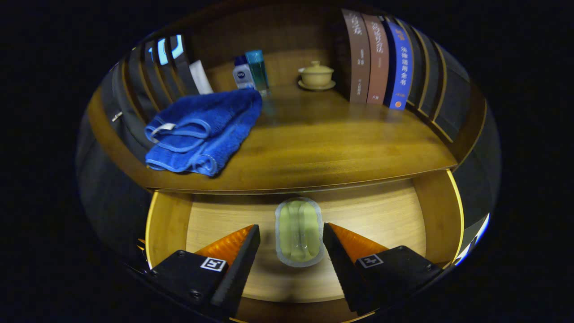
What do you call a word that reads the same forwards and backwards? It's called a palindrome.
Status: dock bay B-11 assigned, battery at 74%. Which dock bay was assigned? The assigned dock bay is B-11.
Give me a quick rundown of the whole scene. A wide fisheye view shows a wooden shelf with a blue towel, small bottles, a lidded cup and books on it. Below it is an open drawer holding a clear container with something pale green. Two dark gripper fingers with orange parts reach in from the bottom.
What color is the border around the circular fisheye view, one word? Black
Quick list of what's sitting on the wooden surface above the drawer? A blue towel, a couple of small bottles, a lidded cup on a saucer, and some thick books.
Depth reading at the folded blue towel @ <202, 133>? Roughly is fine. Somewhere near 16cm.
